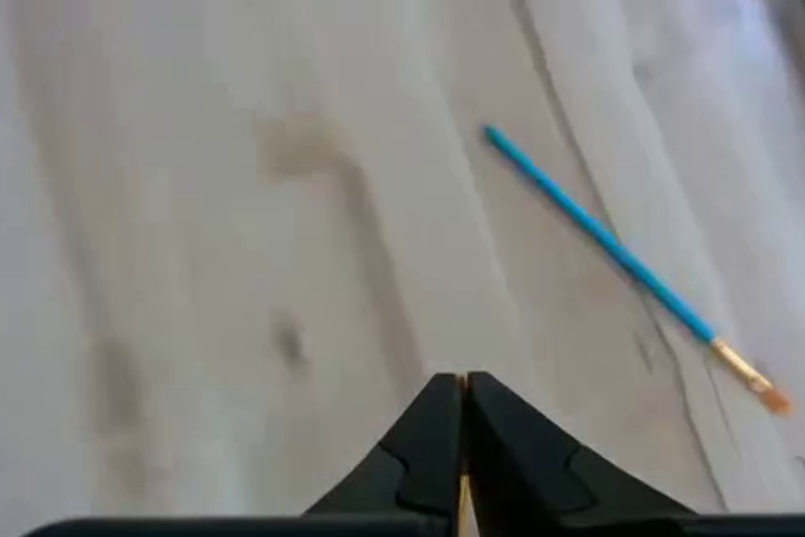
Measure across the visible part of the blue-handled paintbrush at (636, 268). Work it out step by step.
Actual span ≈ 18.2 cm
Endpoints: (485, 125), (787, 411)
Span in pixels = sqrt((787 - 485)^2 + (411 - 125)^2) = 416 px
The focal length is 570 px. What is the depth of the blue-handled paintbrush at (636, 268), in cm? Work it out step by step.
Distance = focal length * actual span / span in pixels = 570 * 18.2 / 416 = 24.9 cm
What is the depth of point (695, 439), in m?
0.24
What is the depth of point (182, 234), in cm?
24.0
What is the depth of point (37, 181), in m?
0.24
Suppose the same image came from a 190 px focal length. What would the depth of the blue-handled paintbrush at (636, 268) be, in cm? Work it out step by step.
Distance = focal length * actual span / span in pixels = 190 * 18.2 / 416 = 8.3 cm
